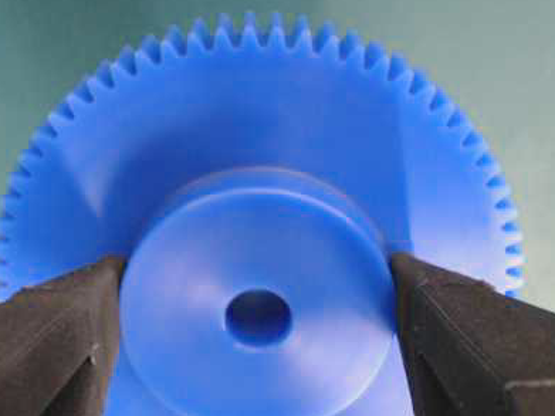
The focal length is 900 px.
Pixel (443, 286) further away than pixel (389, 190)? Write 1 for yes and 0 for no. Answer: 0
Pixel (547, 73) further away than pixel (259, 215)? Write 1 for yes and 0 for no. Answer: 1
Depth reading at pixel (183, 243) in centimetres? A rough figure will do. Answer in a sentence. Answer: I'd estimate 15 centimetres.
